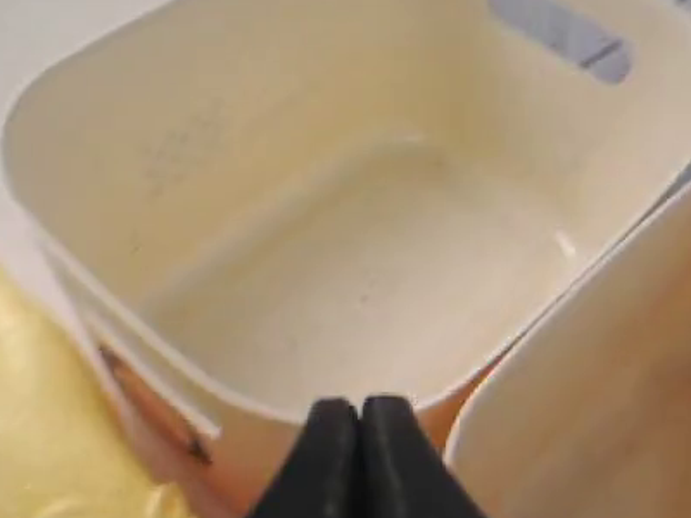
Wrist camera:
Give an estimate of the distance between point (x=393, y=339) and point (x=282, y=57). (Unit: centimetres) 13.6 centimetres
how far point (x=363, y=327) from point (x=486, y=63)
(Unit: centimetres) 14.1 centimetres
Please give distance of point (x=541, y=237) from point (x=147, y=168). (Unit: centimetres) 19.9 centimetres
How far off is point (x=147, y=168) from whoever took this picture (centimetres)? 34.7 centimetres
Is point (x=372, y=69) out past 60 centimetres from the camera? no
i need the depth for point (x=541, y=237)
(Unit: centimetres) 42.8 centimetres
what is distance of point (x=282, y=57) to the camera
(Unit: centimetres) 37.2 centimetres
